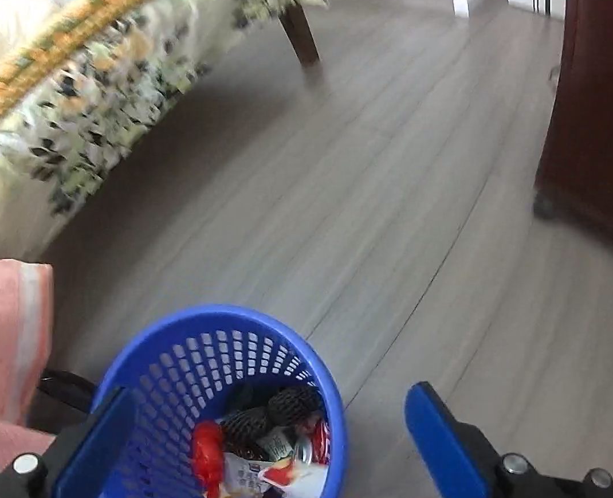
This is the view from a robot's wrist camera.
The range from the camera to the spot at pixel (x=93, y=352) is 660 mm.
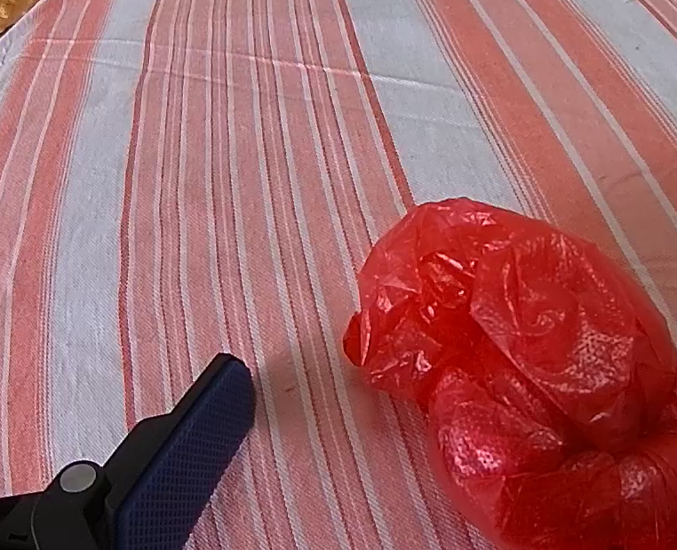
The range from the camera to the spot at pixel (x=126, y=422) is 126 mm.
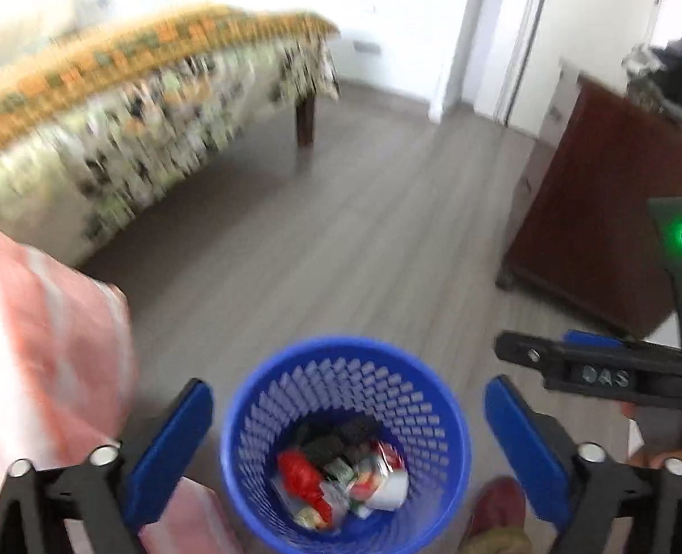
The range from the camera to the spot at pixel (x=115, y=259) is 782 mm.
